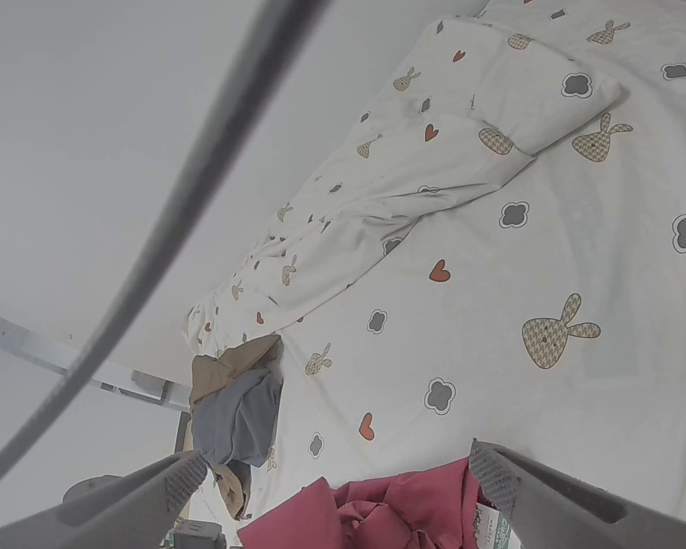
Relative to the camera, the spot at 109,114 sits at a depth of 813 millimetres.
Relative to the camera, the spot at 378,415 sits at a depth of 425 millimetres.
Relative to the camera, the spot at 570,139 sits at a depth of 344 millimetres.
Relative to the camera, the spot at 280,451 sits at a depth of 580 millimetres.
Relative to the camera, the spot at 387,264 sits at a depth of 576 millimetres.
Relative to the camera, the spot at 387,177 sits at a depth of 561 millimetres.
